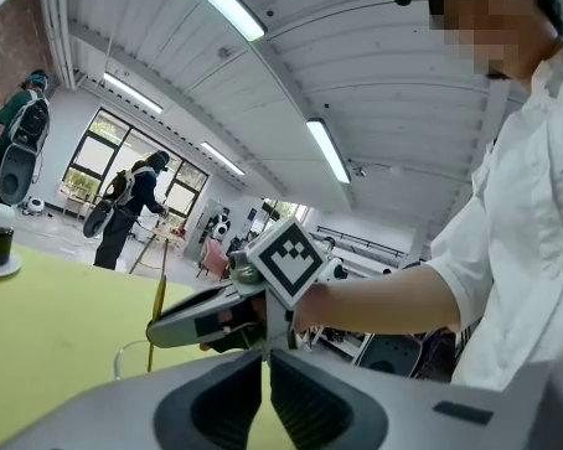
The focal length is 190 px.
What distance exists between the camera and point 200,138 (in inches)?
154.41

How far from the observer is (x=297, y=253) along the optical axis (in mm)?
176

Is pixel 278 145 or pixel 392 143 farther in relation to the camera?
pixel 278 145

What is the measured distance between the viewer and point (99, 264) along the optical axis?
57.94 inches

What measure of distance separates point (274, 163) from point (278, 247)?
3901mm

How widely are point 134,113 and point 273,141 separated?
126.25 inches

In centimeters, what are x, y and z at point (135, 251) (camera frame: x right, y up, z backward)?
(-294.2, -42.9, -312.2)

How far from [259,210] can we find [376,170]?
294.1cm

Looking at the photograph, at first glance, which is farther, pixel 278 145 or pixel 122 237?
pixel 278 145

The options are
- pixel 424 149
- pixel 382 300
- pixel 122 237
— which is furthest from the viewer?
pixel 424 149

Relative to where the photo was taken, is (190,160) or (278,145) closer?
(278,145)

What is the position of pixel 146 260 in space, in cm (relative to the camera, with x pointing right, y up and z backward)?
(-244.4, -58.1, -285.8)

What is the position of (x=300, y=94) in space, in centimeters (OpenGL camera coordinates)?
(23.0, 145.4, -194.3)

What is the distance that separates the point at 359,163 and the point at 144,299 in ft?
9.822

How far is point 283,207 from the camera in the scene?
471.7 centimetres

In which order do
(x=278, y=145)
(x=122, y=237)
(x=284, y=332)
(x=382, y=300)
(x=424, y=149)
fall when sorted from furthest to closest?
(x=278, y=145) > (x=424, y=149) > (x=122, y=237) > (x=382, y=300) > (x=284, y=332)

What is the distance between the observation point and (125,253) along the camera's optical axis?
2769 millimetres

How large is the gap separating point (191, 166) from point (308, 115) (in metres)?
3.661

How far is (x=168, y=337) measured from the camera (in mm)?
136

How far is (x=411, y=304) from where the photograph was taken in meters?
0.194

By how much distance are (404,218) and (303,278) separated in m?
3.863

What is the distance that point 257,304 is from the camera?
0.169 m

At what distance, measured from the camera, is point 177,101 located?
101.23 inches
